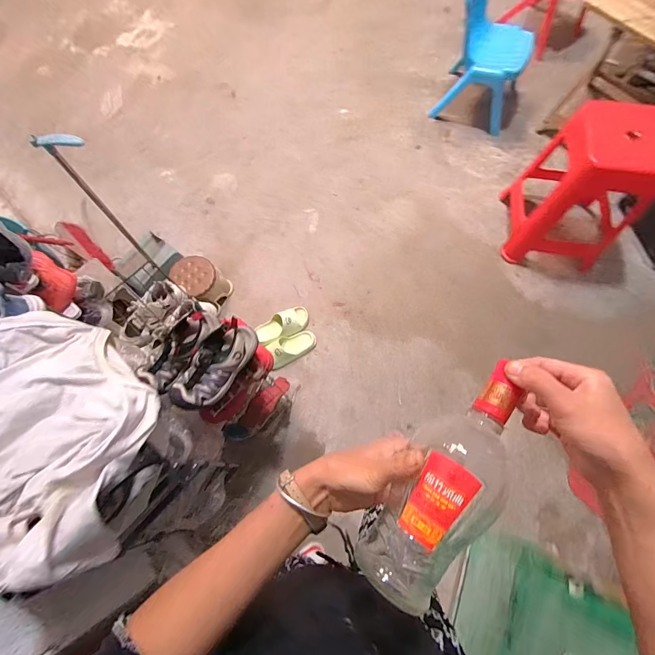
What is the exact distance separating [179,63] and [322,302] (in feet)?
4.881

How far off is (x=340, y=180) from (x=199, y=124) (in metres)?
0.765

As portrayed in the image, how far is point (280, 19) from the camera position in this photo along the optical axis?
1.976 metres

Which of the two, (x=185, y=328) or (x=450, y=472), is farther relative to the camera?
(x=185, y=328)

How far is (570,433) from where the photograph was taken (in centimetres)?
26.5

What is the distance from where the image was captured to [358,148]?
1.701 metres

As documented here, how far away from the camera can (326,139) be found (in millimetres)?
1714

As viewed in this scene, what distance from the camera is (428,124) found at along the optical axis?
175.8 cm

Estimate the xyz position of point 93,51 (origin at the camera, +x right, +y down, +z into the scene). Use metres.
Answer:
(-1.171, -1.373, 1.784)

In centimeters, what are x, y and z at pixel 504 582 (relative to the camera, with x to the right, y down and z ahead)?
(45.7, 66.3, 86.3)

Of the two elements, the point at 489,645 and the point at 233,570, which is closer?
the point at 233,570

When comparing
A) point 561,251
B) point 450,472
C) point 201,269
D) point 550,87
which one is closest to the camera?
point 450,472

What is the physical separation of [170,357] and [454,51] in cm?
222.8

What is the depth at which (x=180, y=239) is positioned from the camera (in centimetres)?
151.3

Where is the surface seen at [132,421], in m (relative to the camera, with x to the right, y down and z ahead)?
(-0.325, 0.158, 0.566)

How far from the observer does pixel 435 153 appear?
1710 millimetres

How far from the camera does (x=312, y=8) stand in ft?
6.564

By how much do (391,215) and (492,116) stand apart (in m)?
0.698

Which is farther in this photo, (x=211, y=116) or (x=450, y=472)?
(x=211, y=116)

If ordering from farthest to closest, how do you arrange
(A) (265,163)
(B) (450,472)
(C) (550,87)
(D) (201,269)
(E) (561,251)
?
(C) (550,87) > (A) (265,163) > (E) (561,251) > (D) (201,269) > (B) (450,472)

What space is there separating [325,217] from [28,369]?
1.233 m

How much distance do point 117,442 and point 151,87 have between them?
1901 millimetres

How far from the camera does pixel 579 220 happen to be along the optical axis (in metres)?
1.453
